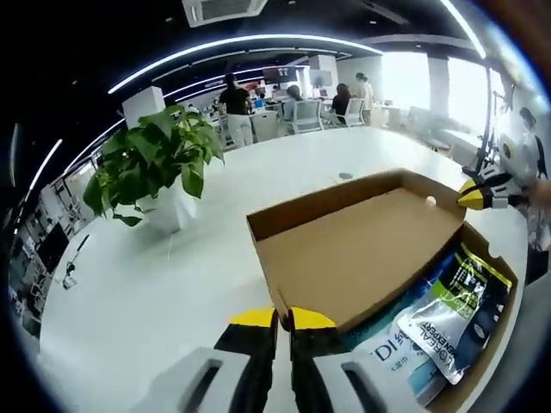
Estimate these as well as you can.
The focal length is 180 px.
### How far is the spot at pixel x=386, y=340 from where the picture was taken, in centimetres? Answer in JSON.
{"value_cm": 14.4}

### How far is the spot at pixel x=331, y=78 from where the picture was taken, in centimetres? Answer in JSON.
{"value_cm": 267.8}

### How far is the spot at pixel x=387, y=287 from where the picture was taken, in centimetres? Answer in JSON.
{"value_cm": 15.4}

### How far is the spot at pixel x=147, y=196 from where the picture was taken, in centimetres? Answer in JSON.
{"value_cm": 29.6}

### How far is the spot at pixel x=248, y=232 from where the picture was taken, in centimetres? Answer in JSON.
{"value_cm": 36.6}

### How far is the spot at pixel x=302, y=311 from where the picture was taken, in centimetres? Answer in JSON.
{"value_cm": 9.9}

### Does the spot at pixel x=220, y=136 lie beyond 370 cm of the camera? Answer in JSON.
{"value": false}

